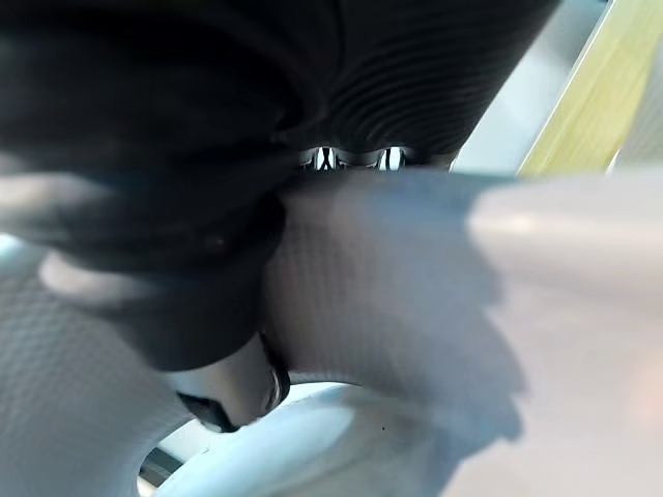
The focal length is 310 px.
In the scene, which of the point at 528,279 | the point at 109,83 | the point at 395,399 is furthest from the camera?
the point at 395,399

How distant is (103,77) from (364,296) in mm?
61

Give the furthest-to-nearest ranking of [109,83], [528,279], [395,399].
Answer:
[395,399], [528,279], [109,83]

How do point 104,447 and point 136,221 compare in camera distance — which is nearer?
point 136,221

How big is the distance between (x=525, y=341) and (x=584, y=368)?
13mm

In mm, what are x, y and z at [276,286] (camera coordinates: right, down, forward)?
(-12, 6, 76)

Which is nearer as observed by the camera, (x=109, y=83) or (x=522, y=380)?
(x=109, y=83)

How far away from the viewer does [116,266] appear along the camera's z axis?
4.9 cm

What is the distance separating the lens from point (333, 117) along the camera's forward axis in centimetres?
6.1

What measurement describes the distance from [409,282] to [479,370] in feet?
0.092

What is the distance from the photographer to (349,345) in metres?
0.084

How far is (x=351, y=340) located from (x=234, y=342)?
3.1 cm

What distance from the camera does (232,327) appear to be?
0.212 feet

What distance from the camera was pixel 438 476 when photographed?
8.1 centimetres

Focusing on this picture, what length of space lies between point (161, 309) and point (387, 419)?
7.1 centimetres

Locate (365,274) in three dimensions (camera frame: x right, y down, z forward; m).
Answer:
(0.010, 0.003, 0.073)

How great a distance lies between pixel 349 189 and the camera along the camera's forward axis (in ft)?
0.224

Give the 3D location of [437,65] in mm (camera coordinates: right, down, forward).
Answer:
(19, -33, 52)

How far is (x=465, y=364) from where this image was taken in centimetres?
7.5

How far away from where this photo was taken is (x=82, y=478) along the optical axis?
0.069m

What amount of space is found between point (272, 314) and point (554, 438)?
73mm

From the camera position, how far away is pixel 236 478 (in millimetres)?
82

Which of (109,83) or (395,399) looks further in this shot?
(395,399)
